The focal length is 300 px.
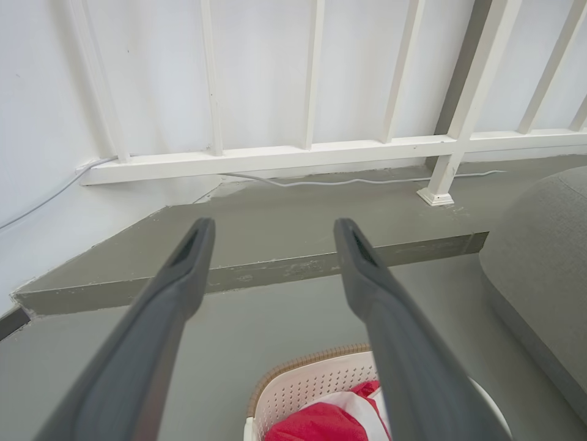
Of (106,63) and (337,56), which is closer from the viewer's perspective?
(106,63)

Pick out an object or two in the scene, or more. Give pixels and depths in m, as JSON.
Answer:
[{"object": "basket", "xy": [313, 382], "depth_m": 0.445}]

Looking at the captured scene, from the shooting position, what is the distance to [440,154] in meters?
0.762

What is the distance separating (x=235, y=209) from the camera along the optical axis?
79.1 cm

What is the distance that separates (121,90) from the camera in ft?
1.827

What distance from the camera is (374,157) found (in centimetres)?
70.8

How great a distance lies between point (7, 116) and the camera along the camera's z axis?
41.0 cm

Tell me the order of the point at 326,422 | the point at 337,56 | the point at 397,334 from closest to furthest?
the point at 397,334
the point at 326,422
the point at 337,56

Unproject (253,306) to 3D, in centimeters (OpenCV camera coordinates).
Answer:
(-8.6, 18.4, 64.1)

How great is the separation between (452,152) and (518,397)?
52.6 cm

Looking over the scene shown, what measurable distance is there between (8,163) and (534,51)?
4.237ft

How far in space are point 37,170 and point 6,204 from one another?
0.076 m

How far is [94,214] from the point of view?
612 millimetres

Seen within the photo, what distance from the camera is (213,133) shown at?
23.06 inches

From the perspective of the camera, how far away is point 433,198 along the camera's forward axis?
0.853 m

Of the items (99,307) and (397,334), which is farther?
(99,307)

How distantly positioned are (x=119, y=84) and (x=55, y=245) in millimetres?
353

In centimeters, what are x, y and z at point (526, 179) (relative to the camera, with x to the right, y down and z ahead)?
(74.5, -13.3, 100.4)
